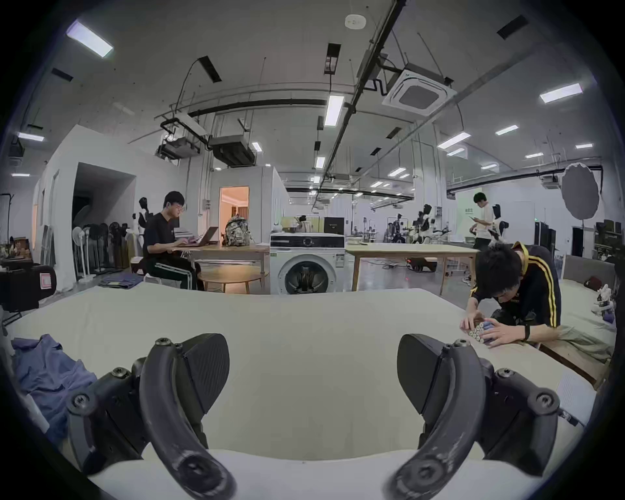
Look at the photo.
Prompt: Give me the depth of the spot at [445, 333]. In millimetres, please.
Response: The spot at [445, 333] sits about 491 millimetres away.

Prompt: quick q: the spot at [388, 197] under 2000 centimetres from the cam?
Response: yes

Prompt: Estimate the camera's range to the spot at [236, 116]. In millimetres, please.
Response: Somewhere near 5291 millimetres.

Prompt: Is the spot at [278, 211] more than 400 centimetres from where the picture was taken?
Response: yes

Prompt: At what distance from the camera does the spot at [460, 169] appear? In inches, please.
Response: Its depth is about 267.1 inches.

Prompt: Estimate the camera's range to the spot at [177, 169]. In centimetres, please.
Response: Depth: 476.3 centimetres.

